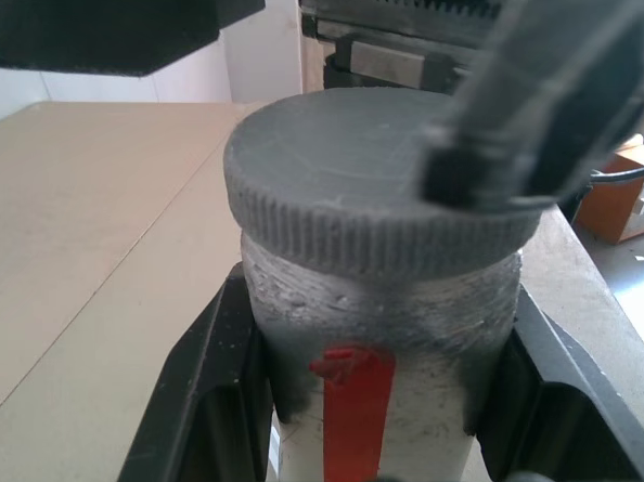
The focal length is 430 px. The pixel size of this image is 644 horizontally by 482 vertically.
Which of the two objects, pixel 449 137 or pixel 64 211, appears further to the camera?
pixel 64 211

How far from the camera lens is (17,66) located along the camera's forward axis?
6.7 cm

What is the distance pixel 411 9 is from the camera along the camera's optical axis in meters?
0.080

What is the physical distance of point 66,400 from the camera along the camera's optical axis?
0.834ft

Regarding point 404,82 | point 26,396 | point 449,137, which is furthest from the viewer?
point 26,396

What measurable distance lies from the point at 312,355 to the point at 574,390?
0.122 ft

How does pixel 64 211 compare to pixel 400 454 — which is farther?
pixel 64 211

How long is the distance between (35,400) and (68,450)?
4.9 cm

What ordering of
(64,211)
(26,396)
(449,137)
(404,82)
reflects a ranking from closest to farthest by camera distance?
1. (449,137)
2. (404,82)
3. (26,396)
4. (64,211)

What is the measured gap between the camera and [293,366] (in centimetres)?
6.5

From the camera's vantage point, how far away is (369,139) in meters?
0.063

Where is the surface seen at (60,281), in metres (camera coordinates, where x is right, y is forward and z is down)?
(-0.218, 0.348, 0.034)

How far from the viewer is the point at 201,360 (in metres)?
0.062

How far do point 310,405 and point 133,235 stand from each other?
376 millimetres

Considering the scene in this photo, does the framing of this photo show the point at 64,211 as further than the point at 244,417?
Yes

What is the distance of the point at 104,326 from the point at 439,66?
30.2 cm

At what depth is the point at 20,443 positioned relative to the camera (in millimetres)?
233

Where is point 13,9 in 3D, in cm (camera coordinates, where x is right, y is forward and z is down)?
(-4.8, 6.4, -3.6)

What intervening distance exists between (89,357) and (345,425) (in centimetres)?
27.2

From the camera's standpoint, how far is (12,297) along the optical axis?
0.333m

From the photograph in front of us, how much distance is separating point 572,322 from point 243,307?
290 millimetres

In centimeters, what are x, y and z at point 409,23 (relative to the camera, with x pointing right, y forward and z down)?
(1.7, 8.1, -4.2)

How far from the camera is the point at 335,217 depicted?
52 mm
